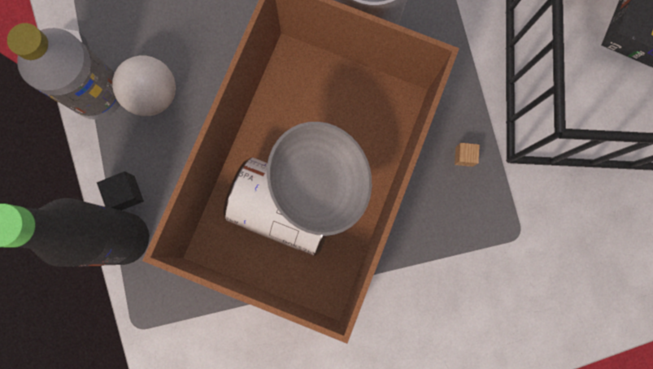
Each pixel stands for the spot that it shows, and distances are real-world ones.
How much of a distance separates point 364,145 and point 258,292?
207 millimetres

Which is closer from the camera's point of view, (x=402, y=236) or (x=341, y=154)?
(x=341, y=154)

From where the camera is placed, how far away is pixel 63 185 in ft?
3.947

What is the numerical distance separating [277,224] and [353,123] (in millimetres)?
163

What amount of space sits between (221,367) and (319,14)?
397 millimetres

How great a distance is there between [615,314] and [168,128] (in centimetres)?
55.8

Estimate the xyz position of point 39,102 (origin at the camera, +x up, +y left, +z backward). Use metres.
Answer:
(0.189, 0.664, -1.217)

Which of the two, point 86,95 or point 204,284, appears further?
point 86,95

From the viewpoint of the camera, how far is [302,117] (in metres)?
0.618

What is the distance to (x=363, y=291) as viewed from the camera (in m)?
0.475

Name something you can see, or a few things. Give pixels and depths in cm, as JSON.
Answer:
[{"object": "bottle", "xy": [64, 70], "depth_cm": 50.3}, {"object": "block", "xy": [467, 154], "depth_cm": 59.4}, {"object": "ball", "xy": [144, 85], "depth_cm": 55.8}]

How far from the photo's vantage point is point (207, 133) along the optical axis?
0.501 meters

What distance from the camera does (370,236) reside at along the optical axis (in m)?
0.599

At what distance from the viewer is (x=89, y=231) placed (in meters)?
0.451

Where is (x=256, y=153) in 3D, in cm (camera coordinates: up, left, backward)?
(3.7, 8.1, -61.1)

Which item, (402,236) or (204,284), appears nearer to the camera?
(204,284)

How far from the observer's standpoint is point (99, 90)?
0.563 meters

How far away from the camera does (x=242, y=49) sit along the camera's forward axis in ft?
1.660
